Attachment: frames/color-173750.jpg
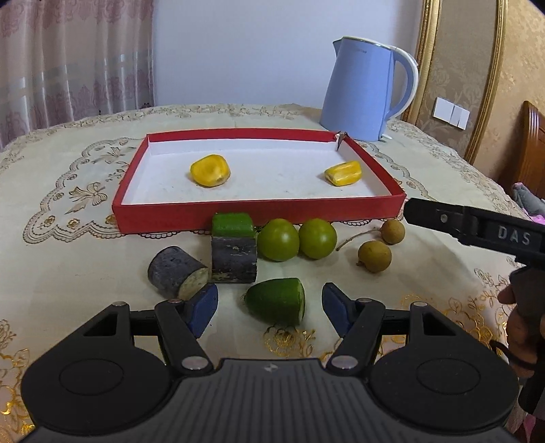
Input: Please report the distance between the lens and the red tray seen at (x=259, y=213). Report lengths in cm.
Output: 23.2 cm
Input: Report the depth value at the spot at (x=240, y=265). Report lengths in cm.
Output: 17.8 cm
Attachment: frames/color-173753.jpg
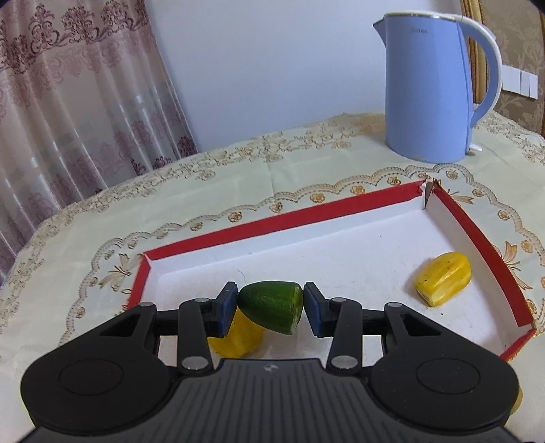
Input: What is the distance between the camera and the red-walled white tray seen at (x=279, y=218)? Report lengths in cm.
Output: 24.6 cm
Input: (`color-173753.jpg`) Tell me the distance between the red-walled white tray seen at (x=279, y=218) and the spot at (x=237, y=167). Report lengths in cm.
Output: 21.7 cm
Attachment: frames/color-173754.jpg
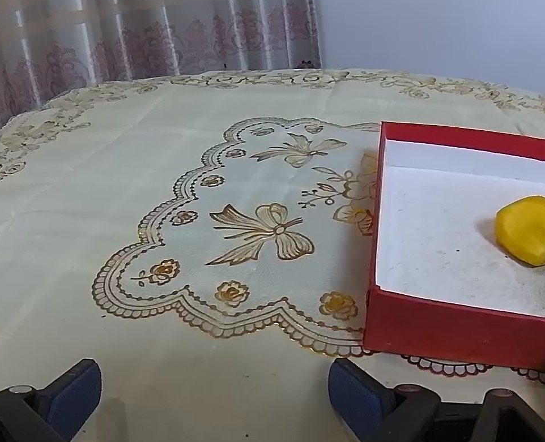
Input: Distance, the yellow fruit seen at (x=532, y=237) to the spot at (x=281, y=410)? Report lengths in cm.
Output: 16.1 cm
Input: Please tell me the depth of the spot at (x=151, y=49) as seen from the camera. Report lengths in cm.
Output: 92.2 cm
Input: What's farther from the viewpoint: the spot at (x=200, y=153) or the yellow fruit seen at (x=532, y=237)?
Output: the spot at (x=200, y=153)
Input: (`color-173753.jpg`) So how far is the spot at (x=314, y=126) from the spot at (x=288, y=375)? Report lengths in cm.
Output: 52.2 cm
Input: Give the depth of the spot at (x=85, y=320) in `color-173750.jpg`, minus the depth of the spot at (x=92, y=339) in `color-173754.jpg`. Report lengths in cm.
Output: -4.3 cm
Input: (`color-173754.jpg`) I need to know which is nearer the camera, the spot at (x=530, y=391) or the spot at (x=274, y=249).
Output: the spot at (x=530, y=391)
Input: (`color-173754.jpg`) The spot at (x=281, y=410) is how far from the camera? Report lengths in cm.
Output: 15.0 cm
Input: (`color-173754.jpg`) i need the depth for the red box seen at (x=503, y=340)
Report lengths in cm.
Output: 14.6 cm
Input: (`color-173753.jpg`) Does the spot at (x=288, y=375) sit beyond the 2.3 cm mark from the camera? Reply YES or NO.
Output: YES
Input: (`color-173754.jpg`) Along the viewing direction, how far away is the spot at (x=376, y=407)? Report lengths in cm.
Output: 9.8 cm
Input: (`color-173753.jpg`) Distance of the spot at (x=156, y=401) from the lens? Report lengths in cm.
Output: 4.4 cm
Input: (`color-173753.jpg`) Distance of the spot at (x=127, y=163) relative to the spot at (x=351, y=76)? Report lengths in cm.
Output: 101.5 cm
